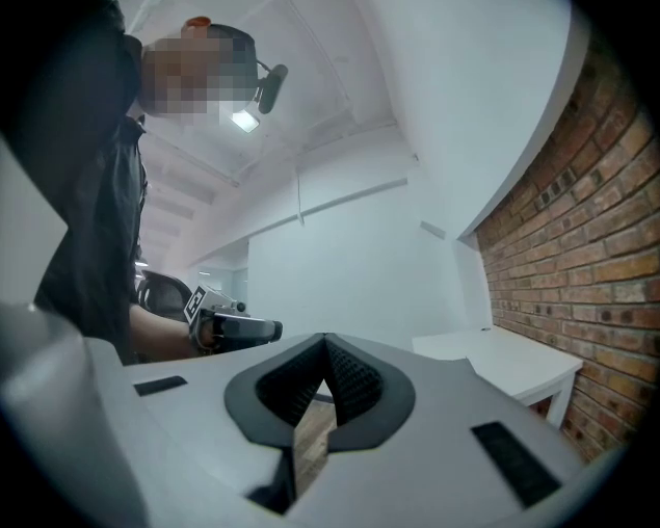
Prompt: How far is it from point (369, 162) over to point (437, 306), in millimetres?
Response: 1546

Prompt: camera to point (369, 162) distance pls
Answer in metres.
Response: 1.485

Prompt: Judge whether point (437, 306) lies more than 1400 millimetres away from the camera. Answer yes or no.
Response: no

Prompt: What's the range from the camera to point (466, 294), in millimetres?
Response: 893

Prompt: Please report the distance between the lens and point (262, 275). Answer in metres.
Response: 1.929

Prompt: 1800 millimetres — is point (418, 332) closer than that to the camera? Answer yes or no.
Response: yes

